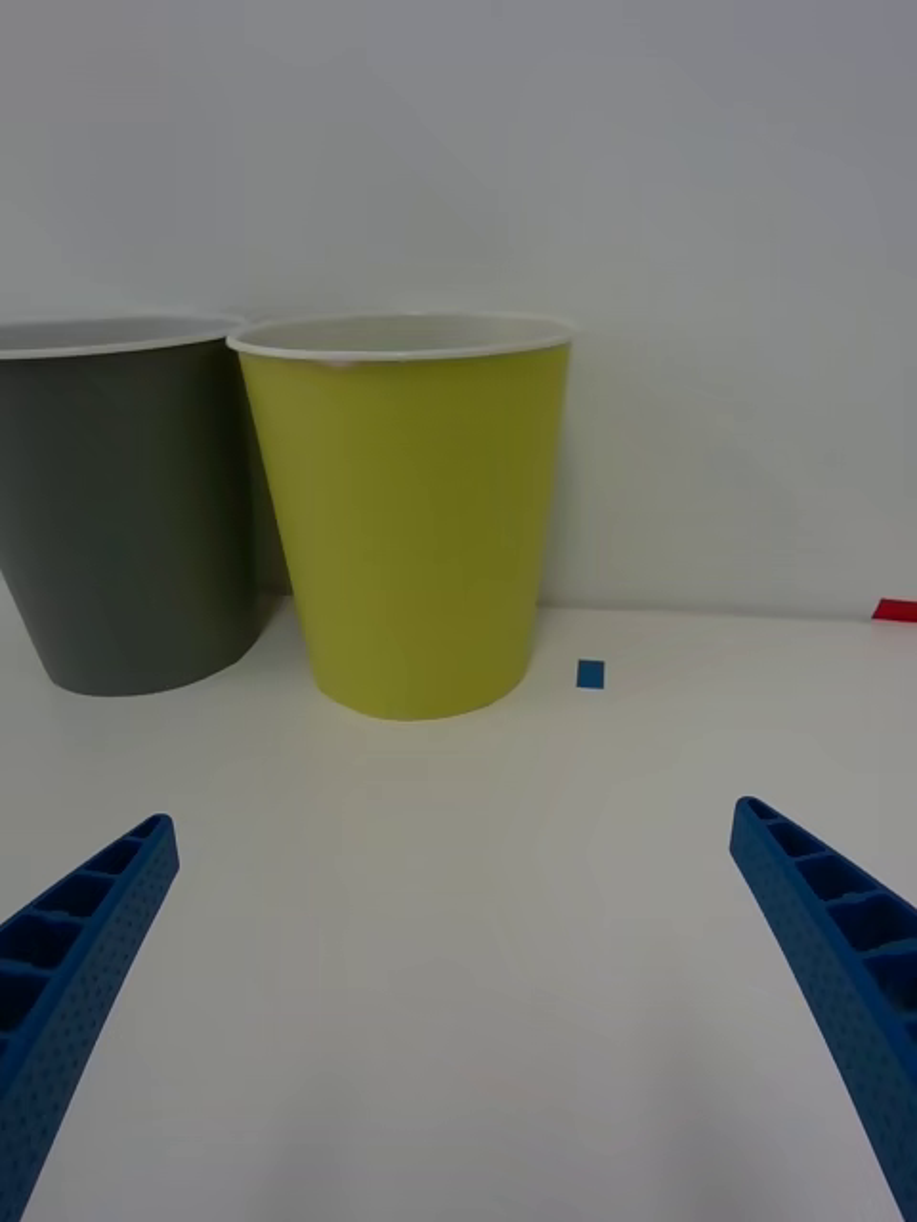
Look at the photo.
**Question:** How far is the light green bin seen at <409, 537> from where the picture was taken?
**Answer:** 16.5 in

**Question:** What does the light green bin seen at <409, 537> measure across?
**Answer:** 6.6 in

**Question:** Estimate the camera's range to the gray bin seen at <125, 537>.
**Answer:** 17.9 in

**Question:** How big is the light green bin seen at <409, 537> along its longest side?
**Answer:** 11.3 in

